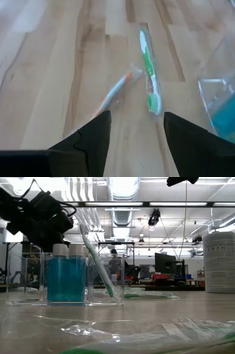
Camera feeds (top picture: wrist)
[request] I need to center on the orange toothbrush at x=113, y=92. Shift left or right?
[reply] left
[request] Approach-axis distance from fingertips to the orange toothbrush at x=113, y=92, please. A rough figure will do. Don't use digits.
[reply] eleven centimetres
